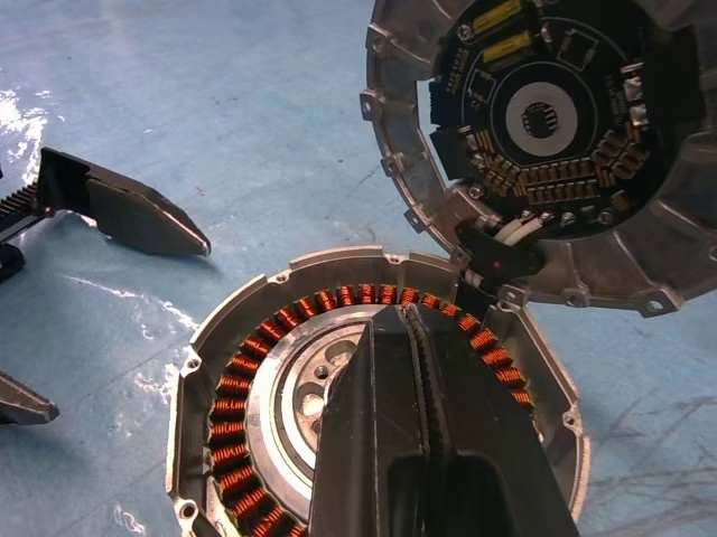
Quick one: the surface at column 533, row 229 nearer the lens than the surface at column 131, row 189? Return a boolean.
True
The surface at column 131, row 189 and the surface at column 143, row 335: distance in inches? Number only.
2.2
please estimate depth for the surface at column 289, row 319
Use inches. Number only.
5.0
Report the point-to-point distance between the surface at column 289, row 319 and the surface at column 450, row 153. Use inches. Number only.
2.5
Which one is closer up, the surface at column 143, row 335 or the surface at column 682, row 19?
surface at column 682, row 19
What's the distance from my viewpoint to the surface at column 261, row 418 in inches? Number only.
4.2
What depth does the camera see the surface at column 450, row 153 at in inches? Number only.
4.5
